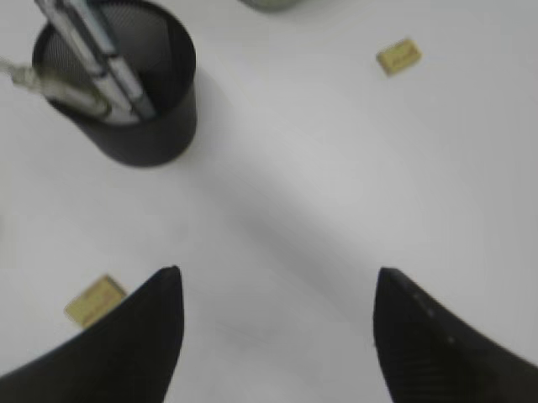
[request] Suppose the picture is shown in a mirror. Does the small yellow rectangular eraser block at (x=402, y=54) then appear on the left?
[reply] yes
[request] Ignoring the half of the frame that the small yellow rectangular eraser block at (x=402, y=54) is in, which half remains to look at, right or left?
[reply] left
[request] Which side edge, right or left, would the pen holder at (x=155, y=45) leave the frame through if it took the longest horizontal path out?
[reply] right
